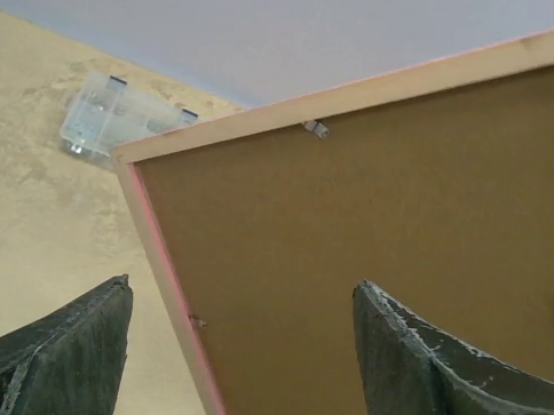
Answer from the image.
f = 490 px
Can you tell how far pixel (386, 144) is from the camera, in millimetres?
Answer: ~265 millimetres
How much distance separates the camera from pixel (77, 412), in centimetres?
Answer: ~10.0 centimetres
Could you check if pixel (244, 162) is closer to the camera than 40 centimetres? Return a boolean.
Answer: true
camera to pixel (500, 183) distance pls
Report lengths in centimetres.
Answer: ~24.9 centimetres
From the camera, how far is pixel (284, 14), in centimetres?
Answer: ~78.4 centimetres
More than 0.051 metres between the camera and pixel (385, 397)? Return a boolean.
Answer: true
